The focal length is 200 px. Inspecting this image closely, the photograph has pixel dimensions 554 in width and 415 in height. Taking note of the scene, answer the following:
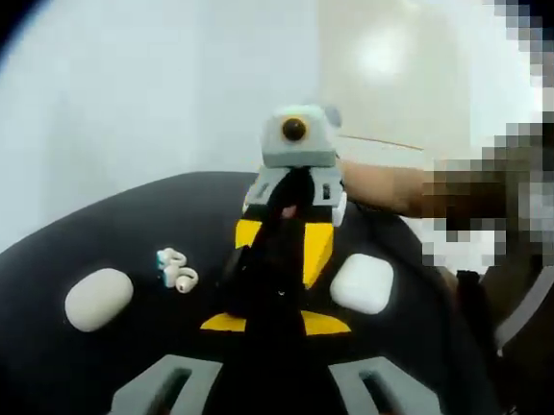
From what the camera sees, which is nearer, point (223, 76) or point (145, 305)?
point (145, 305)

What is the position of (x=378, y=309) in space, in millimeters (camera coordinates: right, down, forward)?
(68, 68, 112)

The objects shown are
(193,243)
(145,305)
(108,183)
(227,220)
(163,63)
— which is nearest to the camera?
(145,305)

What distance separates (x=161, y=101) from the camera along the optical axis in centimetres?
53.8

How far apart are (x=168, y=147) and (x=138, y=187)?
0.192 meters

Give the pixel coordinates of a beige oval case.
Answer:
(98, 298)

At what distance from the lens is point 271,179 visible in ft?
0.655

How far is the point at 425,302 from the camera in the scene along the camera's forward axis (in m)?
0.117

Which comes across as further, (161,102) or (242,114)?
(242,114)

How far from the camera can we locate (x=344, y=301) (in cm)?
12.2

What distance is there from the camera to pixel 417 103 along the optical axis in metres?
0.526

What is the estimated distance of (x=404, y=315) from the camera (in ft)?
0.356

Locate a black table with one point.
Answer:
(79,260)

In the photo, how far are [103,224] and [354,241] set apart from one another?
38.8cm

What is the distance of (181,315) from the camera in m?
0.111

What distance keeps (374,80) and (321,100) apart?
0.690 feet

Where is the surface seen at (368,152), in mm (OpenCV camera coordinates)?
(317, -194, 637)

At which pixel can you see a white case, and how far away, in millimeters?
[361,282], 127 millimeters

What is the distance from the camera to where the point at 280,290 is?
102 mm

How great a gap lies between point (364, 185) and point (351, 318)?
21.5cm
